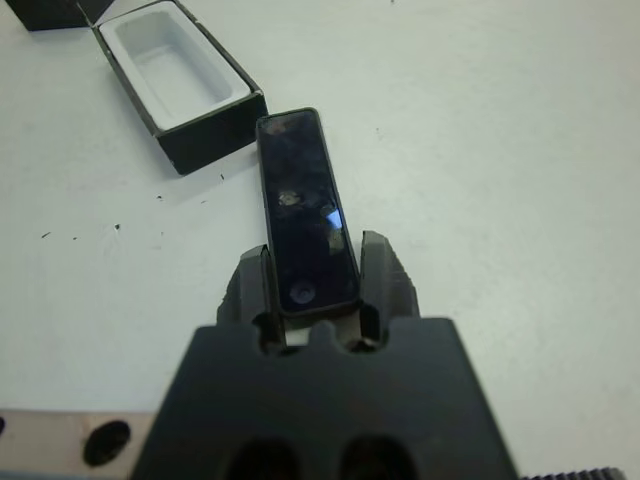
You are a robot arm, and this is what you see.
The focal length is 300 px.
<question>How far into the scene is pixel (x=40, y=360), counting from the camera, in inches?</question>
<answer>4.0 inches</answer>
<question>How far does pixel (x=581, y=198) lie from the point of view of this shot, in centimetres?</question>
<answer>12.4 centimetres</answer>
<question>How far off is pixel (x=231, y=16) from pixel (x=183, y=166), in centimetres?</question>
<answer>13.0 centimetres</answer>
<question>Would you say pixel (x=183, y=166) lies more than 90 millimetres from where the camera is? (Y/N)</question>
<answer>Y</answer>
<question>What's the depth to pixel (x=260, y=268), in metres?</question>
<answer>0.095 metres</answer>
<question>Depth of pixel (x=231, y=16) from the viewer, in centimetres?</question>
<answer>19.0 centimetres</answer>
